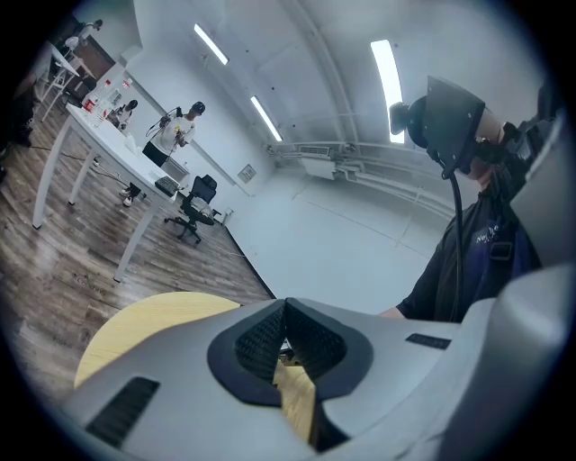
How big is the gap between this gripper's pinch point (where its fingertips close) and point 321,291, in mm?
2681

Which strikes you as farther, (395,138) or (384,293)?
(384,293)

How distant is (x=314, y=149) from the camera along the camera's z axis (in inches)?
121.18

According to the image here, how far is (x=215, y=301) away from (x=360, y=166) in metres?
3.293

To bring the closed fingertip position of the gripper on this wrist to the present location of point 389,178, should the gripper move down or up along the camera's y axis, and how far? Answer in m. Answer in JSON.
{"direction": "up", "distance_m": 1.109}

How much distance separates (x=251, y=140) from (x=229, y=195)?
222.2 cm

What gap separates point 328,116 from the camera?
2585 millimetres

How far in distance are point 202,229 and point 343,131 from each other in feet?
13.729

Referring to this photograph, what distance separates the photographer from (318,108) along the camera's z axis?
2543 mm

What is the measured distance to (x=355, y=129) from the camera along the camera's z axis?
236.4 centimetres

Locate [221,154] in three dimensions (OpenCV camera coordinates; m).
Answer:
(-2.341, -2.489, 4.005)

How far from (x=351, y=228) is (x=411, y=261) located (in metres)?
1.350

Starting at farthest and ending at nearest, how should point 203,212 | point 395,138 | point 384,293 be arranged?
point 203,212, point 384,293, point 395,138

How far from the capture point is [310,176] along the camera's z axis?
4.216 metres

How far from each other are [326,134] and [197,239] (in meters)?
3.922

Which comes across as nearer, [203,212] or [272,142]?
[203,212]

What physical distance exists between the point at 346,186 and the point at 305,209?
4.080 ft

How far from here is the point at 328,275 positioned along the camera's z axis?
2.540 m

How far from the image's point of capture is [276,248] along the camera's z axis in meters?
3.432

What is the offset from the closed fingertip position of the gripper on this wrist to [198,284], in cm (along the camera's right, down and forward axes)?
(-117.1, 67.8, 133.2)

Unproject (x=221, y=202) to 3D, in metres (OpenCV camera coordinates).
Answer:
(-2.578, -0.945, 4.722)

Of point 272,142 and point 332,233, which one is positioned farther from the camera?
point 272,142

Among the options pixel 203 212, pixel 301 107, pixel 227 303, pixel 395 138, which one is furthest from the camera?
pixel 301 107

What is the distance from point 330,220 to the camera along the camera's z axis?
3.105m

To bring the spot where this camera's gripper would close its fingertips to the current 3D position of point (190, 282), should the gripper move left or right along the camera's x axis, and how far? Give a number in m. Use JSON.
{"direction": "left", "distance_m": 1.229}

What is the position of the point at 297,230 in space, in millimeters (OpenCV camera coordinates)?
(177, 72, 3419)

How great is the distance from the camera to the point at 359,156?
2.783 m
